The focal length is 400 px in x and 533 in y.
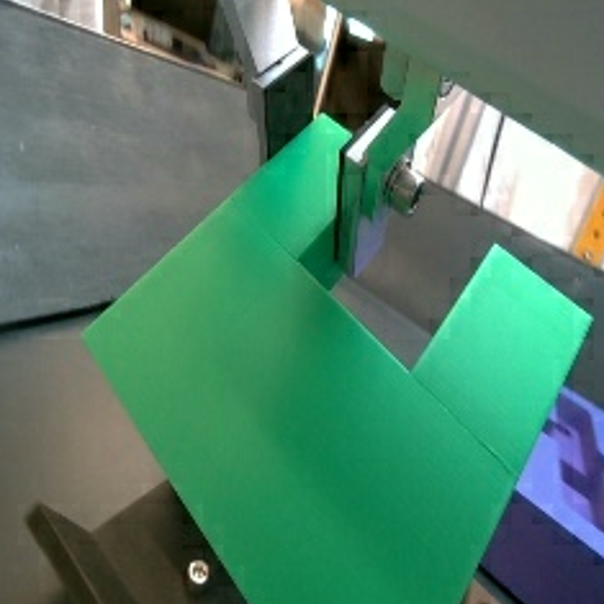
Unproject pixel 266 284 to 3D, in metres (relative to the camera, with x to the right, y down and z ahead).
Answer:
(-0.010, -0.004, 0.116)

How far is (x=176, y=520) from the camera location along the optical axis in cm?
20.9

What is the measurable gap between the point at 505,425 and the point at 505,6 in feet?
0.23

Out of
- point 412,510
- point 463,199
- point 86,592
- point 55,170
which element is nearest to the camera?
point 412,510

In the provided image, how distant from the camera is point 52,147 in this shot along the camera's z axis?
0.32 metres

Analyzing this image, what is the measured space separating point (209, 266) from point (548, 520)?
0.795ft

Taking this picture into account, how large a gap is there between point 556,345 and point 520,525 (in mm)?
188

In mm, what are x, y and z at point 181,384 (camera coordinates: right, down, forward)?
(-32, 16, 105)

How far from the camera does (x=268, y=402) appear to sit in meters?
0.10

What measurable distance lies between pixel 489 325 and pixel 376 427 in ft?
0.13

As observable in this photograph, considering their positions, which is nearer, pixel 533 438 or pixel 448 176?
pixel 533 438

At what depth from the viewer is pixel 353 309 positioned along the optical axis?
1.755 feet

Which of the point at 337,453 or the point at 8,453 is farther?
the point at 8,453

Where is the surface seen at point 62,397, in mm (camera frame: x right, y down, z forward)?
(-151, 45, 251)

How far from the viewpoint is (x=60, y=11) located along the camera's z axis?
588 mm

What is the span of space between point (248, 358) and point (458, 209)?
0.51 meters

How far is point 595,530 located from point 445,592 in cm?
23.2

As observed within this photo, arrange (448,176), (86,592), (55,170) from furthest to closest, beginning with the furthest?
(448,176) > (55,170) > (86,592)

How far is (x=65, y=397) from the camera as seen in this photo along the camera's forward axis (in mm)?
252

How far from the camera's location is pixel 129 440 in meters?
0.24

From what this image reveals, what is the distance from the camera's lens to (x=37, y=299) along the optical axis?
11.31 inches

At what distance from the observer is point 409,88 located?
0.344 feet
